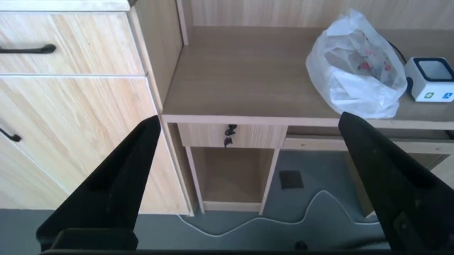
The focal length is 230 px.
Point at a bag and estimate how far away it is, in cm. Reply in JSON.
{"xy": [355, 66], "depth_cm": 63.2}
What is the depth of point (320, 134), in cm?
59.5
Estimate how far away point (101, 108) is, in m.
0.508
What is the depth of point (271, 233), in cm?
94.2
